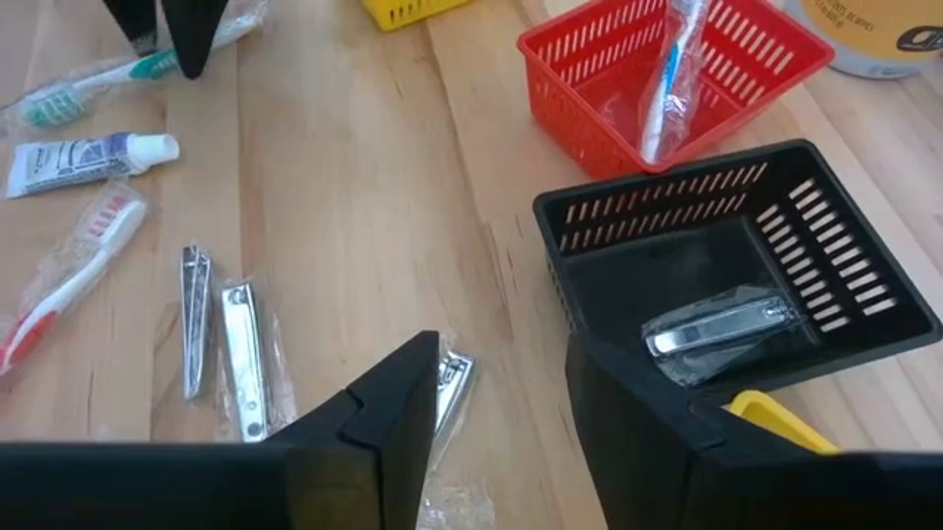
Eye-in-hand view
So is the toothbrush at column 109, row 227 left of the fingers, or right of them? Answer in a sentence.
Compared with the jaws, the toothbrush at column 109, row 227 is off to the left.

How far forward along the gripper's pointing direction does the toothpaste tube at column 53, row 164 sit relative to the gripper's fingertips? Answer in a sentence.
Projected onto the approach axis, the distance from the fingertips to the toothpaste tube at column 53, row 164 comes to 188 mm.

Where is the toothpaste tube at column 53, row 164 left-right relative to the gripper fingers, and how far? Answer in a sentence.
To line the gripper up with the toothpaste tube at column 53, row 164, it needs to move 255 mm left.

